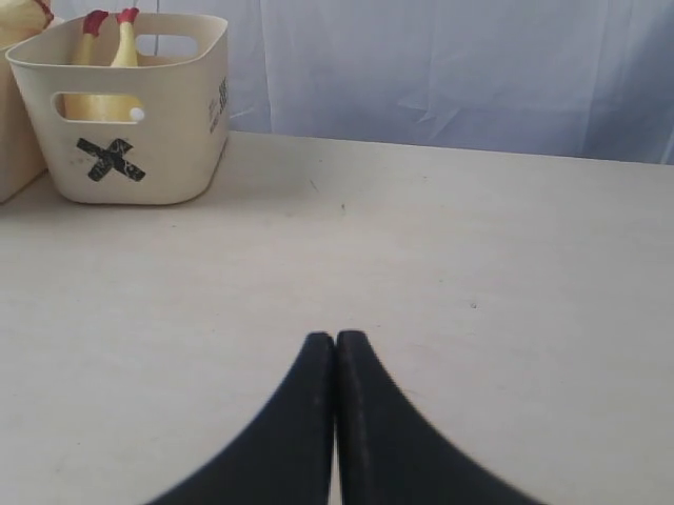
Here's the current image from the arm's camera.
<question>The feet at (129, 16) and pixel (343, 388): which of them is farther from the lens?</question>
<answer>The feet at (129, 16)</answer>
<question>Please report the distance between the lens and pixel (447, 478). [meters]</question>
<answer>Approx. 0.063 m</answer>
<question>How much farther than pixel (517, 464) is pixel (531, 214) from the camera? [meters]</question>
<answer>Approx. 0.227 m</answer>
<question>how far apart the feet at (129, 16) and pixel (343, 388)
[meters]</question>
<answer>Approx. 0.615 m</answer>
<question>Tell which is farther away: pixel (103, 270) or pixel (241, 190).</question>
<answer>Pixel (241, 190)</answer>
